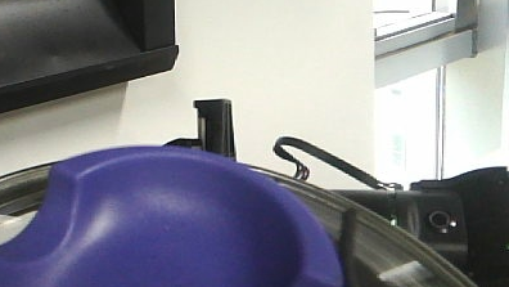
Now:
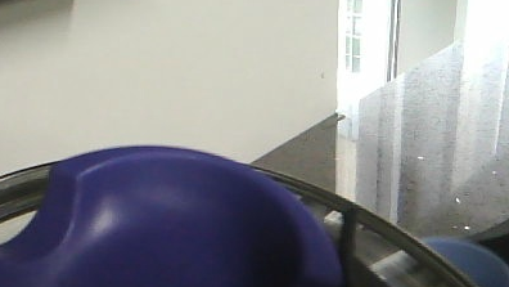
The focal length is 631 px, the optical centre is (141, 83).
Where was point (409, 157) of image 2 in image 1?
hidden
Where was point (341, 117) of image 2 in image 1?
hidden
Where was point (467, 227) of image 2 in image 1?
out of view
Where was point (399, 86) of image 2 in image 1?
hidden
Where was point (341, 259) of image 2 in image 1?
on the gripper
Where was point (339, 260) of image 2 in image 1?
on the gripper
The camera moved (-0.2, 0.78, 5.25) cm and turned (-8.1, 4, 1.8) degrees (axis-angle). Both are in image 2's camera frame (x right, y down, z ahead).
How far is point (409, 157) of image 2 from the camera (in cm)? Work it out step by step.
In image 1: hidden, so can't triangulate
Depth ≈ 75.8 cm
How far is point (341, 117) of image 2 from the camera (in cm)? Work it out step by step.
In image 1: hidden, so can't triangulate
Depth ≈ 86.4 cm
